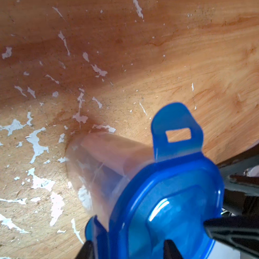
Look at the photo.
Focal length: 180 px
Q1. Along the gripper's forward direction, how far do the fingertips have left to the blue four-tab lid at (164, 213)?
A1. Looks like 0.013 m.

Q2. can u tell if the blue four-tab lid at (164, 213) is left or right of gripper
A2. Should be right.

